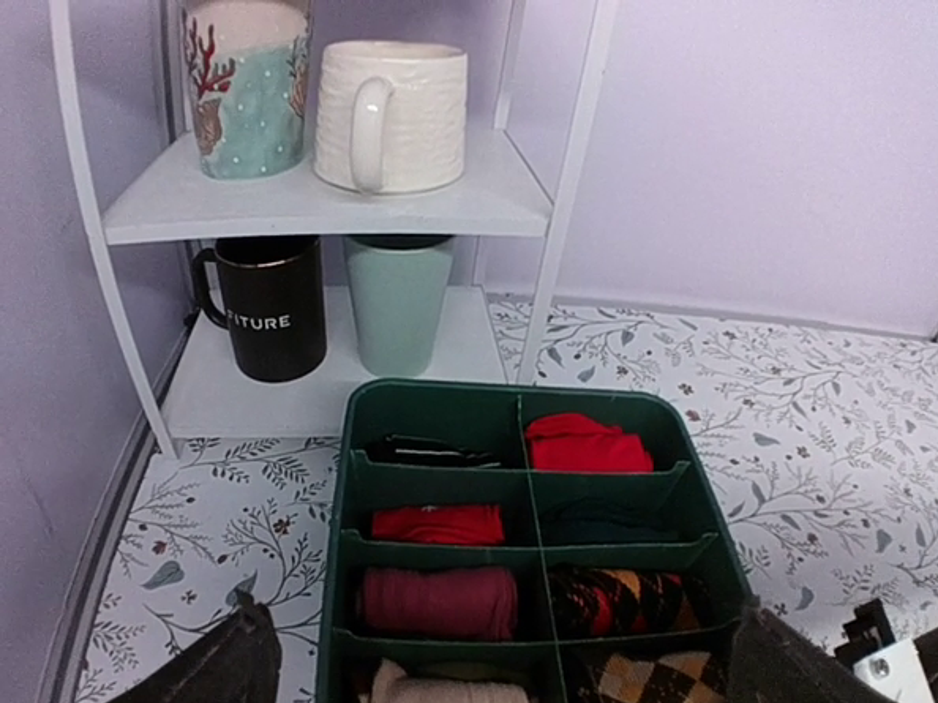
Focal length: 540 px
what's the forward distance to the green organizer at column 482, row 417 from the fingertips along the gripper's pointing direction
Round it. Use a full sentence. The fingertips would draw level with the green organizer after a forward move of 27 centimeters.
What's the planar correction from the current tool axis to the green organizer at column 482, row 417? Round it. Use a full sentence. To line the gripper up with the green organizer at column 482, row 417 in its own frame, it should move 1 centimeter to the left and 11 centimeters down.
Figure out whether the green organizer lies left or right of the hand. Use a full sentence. Compared with the jaws, the green organizer is off to the left.
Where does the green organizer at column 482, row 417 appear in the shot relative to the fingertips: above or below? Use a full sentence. In the shot, the green organizer at column 482, row 417 is above the fingertips.
